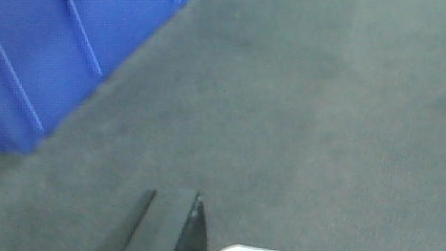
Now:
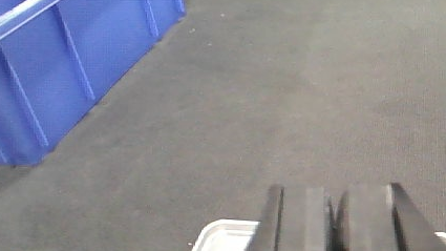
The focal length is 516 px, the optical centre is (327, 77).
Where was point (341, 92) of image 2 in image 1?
[390, 82]
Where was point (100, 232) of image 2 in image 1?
[91, 248]
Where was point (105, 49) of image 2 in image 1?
[116, 17]
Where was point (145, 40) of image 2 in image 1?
[165, 7]
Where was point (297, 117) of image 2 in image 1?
[336, 110]
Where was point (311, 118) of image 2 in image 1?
[352, 113]
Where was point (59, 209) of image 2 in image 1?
[47, 212]
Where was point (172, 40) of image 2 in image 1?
[196, 7]
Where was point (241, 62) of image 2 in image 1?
[273, 38]
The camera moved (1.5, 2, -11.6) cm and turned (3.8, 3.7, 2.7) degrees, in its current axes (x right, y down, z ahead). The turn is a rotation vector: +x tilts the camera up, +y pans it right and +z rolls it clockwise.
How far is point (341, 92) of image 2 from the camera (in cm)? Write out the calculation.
Same point in image 1: (390, 82)
Lens distortion: small
Corrected for the turn = (390, 82) rotated by (-3.8, -3.7, -2.7) degrees = (357, 114)
Disparity in y = 114 − 92 = 22 px
Pixels from centre = 114 − 77 = 37 px
Depth = (focal length × move down − pixels from centre × move ahead) / disparity = (516 × 2 − 37 × (-11.6)) / 22 = (1032 − (-429.2)) / 22 = 1461.2 / 22 = 66.4 cm
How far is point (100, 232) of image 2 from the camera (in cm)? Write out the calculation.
Same point in image 1: (91, 248)
Lens distortion: small
Corrected for the turn = (91, 248) rotated by (-3.8, -3.7, -2.7) degrees = (52, 306)
Disparity in y = 306 − 232 = 74 px
Pixels from centre = 306 − 77 = 229 px
Depth = (focal length × move down − pixels from centre × move ahead) / disparity = (516 × 2 − 229 × (-11.6)) / 74 = (1032 − (-2656.4)) / 74 = 3688.4 / 74 = 49.8 cm
